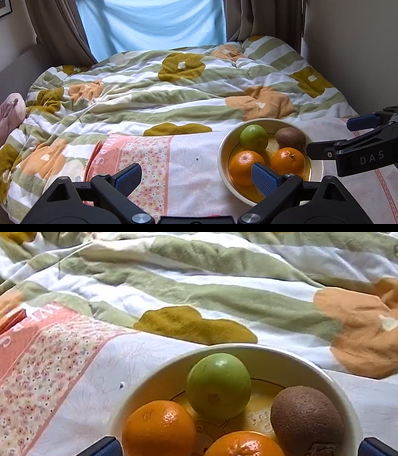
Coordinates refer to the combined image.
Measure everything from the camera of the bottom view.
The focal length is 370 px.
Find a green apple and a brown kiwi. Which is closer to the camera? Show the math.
Green apple: at (218, 386), depth: about 28.8 cm
Brown kiwi: at (307, 421), depth: about 25.7 cm
Compare the depths: 25.7 < 28.8
Closer: brown kiwi
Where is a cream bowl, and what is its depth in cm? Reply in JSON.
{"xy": [350, 415], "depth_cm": 26.8}
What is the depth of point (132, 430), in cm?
26.7
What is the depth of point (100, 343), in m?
0.412
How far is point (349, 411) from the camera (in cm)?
27.1
